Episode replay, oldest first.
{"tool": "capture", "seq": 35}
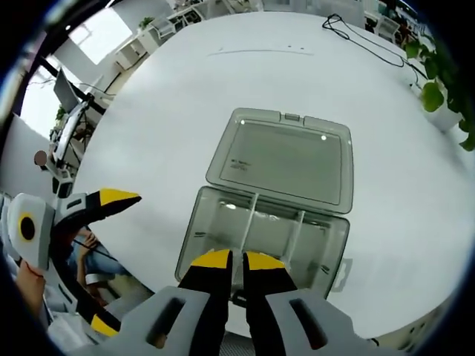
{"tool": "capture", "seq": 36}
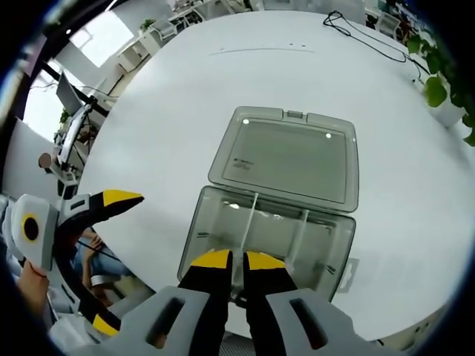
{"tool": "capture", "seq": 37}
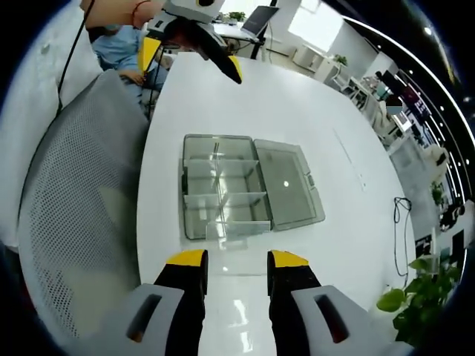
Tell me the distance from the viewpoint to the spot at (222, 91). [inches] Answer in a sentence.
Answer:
The spot at (222, 91) is at a depth of 15.7 inches.
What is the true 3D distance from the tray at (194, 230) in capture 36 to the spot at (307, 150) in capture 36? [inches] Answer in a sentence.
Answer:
Between the tray at (194, 230) in capture 36 and the spot at (307, 150) in capture 36, the distance is 6.1 inches.
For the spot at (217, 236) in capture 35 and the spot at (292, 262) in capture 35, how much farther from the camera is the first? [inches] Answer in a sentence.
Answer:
The front-to-back separation from the spot at (292, 262) in capture 35 back to the spot at (217, 236) in capture 35 is 1.2 inches.
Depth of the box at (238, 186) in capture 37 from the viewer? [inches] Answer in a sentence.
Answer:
By my estimate, the box at (238, 186) in capture 37 is 10.6 inches from the camera.
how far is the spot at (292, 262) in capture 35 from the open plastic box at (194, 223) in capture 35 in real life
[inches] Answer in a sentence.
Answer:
Taking depth into account, the open plastic box at (194, 223) in capture 35 and the spot at (292, 262) in capture 35 are 4.8 inches apart.
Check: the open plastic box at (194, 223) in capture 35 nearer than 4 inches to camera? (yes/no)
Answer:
No.
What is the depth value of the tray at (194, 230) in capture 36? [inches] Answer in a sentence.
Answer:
In camera coordinates, the tray at (194, 230) in capture 36 has a depth of 6.2 inches.
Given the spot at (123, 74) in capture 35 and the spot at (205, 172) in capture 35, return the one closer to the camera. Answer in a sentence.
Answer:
In the depth comparison of the spot at (123, 74) in capture 35 and the spot at (205, 172) in capture 35, the closer one is the spot at (205, 172) in capture 35.
